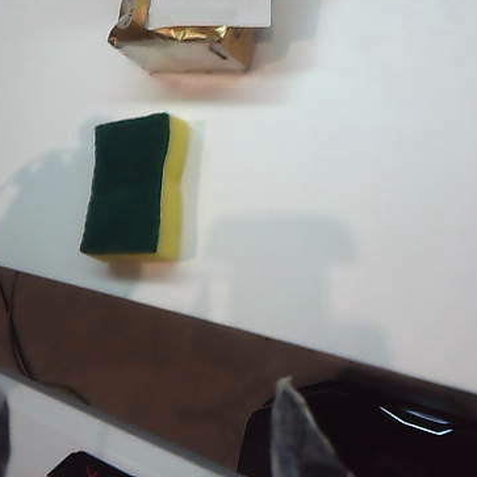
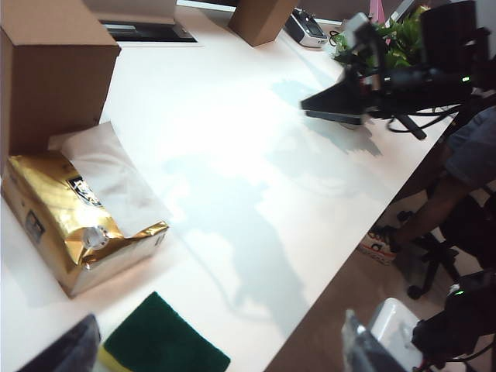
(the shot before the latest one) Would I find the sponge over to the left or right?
left

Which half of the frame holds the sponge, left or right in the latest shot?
left

